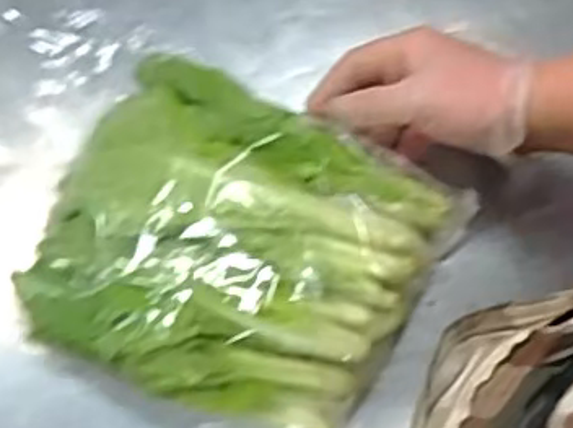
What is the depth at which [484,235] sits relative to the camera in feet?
1.980

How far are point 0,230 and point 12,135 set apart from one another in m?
0.064

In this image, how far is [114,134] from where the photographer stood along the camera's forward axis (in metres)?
0.566

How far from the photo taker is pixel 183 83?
1.908 feet

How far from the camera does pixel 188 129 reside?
56.4cm

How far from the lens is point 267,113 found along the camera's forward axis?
1.864 ft

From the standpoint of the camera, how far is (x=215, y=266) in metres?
0.531

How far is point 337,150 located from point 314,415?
0.530 ft

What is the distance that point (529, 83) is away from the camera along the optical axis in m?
0.518

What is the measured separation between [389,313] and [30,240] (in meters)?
0.234

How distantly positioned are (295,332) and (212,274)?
0.193 feet

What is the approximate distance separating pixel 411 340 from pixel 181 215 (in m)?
0.167

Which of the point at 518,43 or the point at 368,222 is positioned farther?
the point at 518,43

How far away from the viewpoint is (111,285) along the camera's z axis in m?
0.525

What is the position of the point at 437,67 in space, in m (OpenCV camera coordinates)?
(0.088, -0.085, 0.548)

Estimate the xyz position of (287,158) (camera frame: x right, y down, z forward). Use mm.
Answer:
(0, -33, 559)

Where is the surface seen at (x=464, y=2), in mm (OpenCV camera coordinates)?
(124, -146, 654)

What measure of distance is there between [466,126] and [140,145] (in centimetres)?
19.4

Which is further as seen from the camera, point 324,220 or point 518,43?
point 518,43

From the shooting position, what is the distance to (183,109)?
571 millimetres
